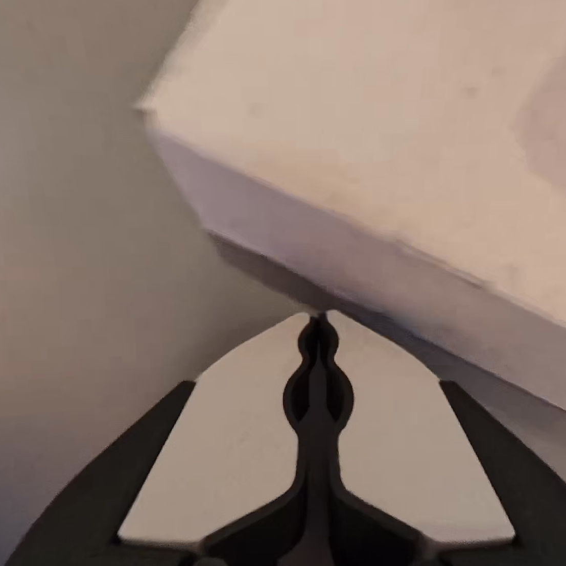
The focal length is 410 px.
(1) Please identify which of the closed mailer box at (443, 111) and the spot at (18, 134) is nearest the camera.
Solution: The closed mailer box at (443, 111), I think.
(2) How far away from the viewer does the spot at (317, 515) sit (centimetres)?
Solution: It's about 12.9 centimetres away.
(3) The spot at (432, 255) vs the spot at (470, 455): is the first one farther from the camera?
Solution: Yes
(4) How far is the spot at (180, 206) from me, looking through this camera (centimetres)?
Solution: Close to 17.5 centimetres.
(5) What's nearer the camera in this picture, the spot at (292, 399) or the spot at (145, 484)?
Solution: The spot at (145, 484) is nearer the lens.
